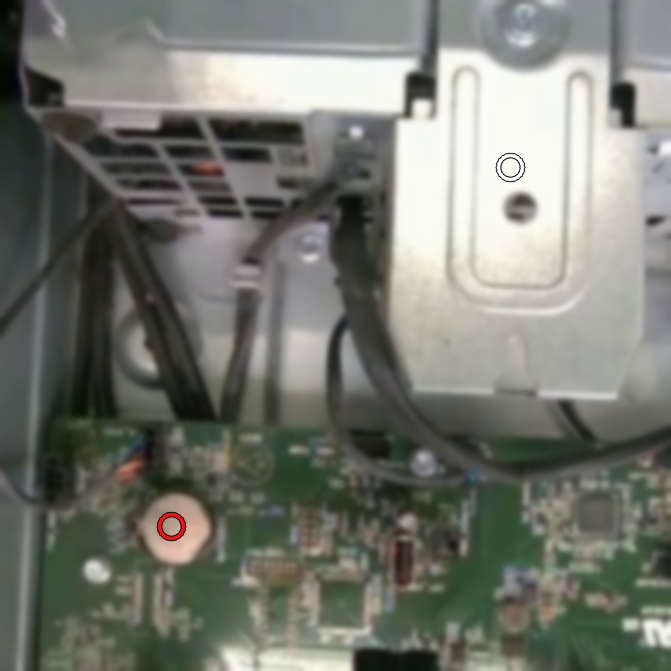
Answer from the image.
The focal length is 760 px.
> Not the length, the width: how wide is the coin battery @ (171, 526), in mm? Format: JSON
{"estimate_mm": 22}
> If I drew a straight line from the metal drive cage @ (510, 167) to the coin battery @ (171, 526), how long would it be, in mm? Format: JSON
{"estimate_mm": 136}
